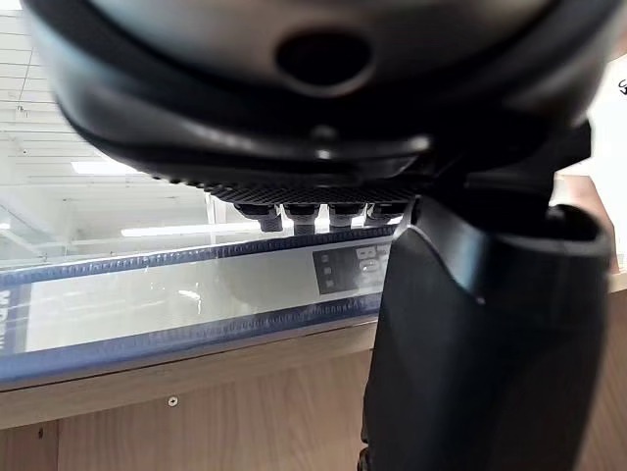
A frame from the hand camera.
Estimate the distance from the camera to the spot at pixel (218, 283). Measure in millimeters. Roughly is fine. Reply in plain English. -> The spot at pixel (218, 283) sits about 111 mm away.
Estimate the distance from the camera to the spot at pixel (391, 300). Measure in millimeters. Roughly is fine. Reply in plain English. -> The spot at pixel (391, 300) sits about 64 mm away.
Estimate the distance from the camera to the spot at pixel (562, 441). Measure in millimeters. Roughly is fine. Reply in plain English. -> The spot at pixel (562, 441) sits about 48 mm away.
Estimate the distance from the camera to the spot at pixel (190, 298). Measure in millimeters. Roughly is fine. Reply in plain English. -> The spot at pixel (190, 298) sits about 107 mm away.
Estimate the distance from the camera to the spot at pixel (427, 136). Measure in millimeters. Roughly is fine. Reply in plain English. -> The spot at pixel (427, 136) sits about 46 mm away.
Estimate the distance from the camera to the spot at pixel (307, 265). Measure in millimeters. Roughly is fine. Reply in plain English. -> The spot at pixel (307, 265) sits about 113 mm away.
Where along the depth axis is the spot at pixel (73, 317), counting from the camera? Measure in millimeters. Roughly is fine. Reply in plain English. -> Looks like 100 mm.
